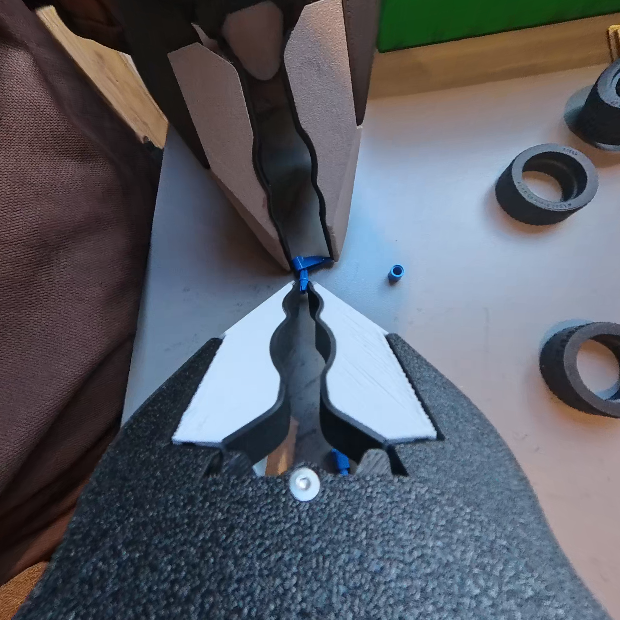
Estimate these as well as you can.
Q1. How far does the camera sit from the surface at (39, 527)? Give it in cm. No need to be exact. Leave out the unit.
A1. 14

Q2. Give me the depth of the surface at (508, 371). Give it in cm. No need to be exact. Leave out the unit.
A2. 14

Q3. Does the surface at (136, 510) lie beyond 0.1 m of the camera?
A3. no

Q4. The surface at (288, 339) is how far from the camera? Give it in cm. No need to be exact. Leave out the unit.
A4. 15

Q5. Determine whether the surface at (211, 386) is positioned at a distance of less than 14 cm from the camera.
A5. yes

